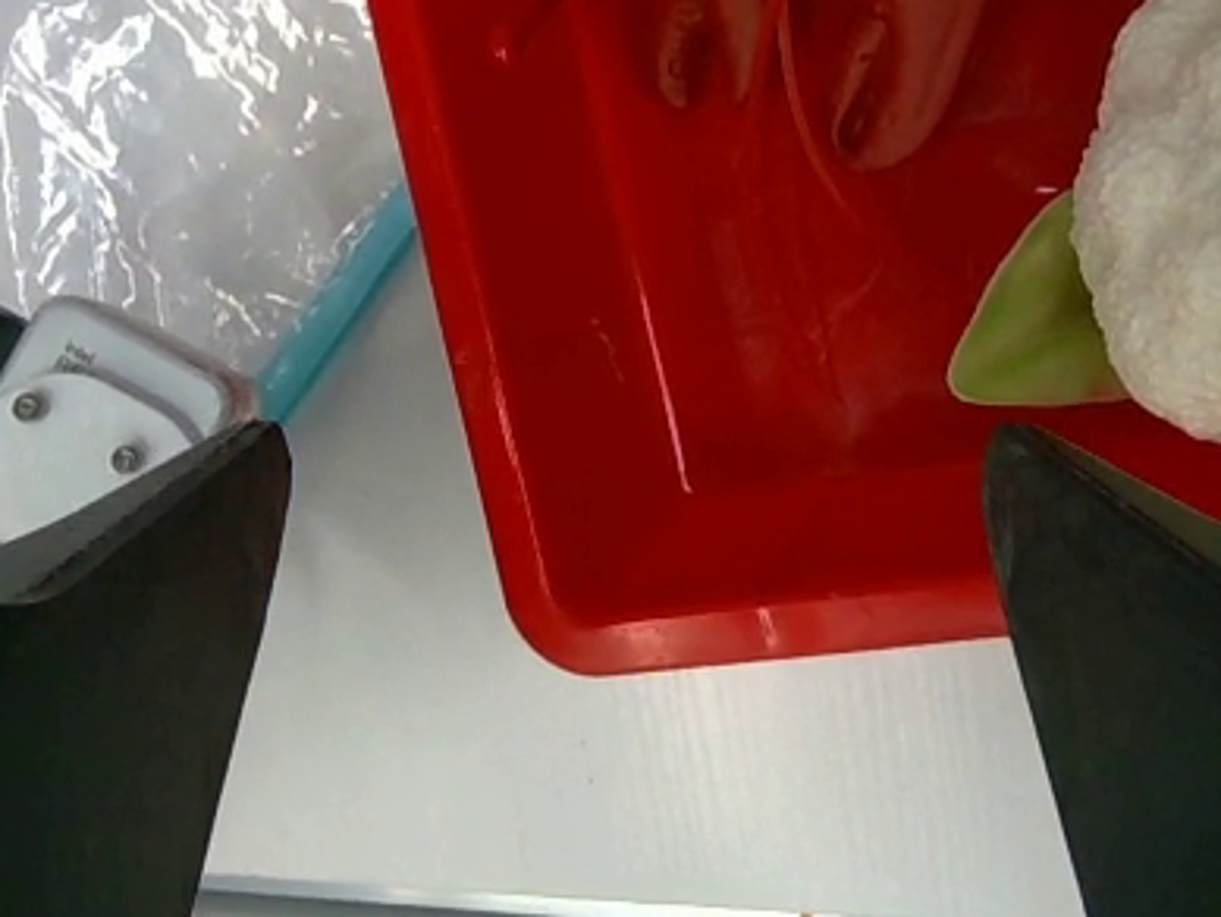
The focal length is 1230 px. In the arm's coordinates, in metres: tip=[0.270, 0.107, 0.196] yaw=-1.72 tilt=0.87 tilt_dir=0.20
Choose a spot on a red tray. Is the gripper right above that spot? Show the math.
Red tray: pixel (726, 450)
Where the gripper would land: (898, 316)
Offset right in the picture ≈ -0.047 m
Offset up in the picture ≈ -0.038 m
Picture right, in the arm's axes = (cos(yaw), sin(yaw)) = (cos(-1.72), sin(-1.72)) = (-0.149, -0.989)
Picture up, in the arm's axes = (-sin(yaw), cos(yaw)) = (0.989, -0.149)
Move = offset right × picture right + offset up × picture up = -0.047 × (-0.149, -0.989) + (-0.038) × (0.989, -0.149) = (-0.031, 0.052) m
New position = tip + move = (0.270, 0.107) + (-0.031, 0.052) = (0.239, 0.159) m
Distance to move = √((-0.031)² + 0.052²) = 0.061 m
Lined up (within 0.02 m)? 0.061 ≥ 0.02, so no
